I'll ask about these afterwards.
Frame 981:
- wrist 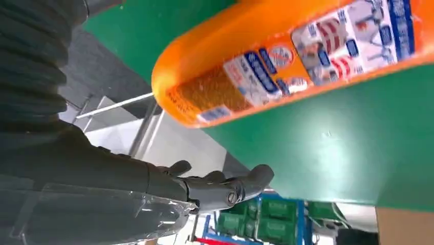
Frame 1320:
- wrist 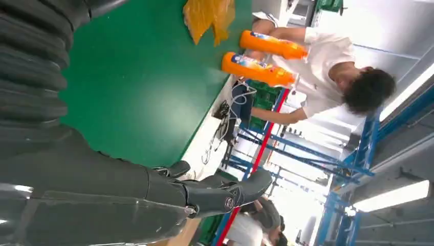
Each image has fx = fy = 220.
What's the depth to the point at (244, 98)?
The camera depth at the point at (244, 98) is 113.8 centimeters.
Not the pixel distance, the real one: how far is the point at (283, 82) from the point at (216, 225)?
The distance of the point at (283, 82) from the point at (216, 225) is about 189.5 centimeters.
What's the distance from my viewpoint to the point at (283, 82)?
From the look of it, the point at (283, 82) is 78.4 centimeters from the camera.
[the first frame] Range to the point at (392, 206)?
Relative to the camera, the point at (392, 206) sits at a depth of 45.1 centimeters.
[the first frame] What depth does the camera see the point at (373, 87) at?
The distance from the camera to the point at (373, 87) is 19.9 centimeters.
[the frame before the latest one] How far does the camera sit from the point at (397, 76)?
Seen from the camera, the point at (397, 76) lies at a depth of 18.4 centimeters.
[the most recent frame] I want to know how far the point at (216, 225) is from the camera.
The distance between the camera and the point at (216, 225) comes out to 224.6 centimeters.
